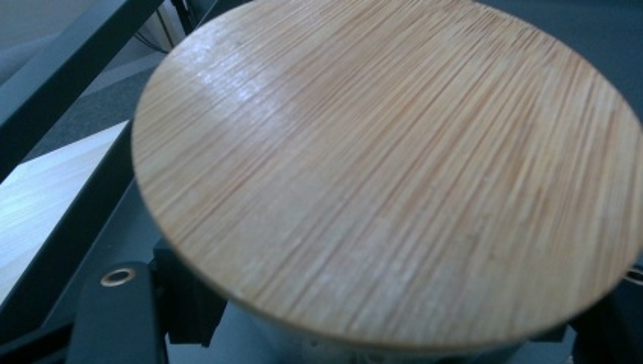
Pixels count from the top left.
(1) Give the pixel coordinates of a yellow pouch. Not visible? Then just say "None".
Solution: None
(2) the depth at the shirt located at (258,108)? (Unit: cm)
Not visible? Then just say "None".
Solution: None
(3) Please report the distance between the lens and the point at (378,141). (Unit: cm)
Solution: 6.4
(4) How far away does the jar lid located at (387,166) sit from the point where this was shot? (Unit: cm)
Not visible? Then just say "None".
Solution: 6.1
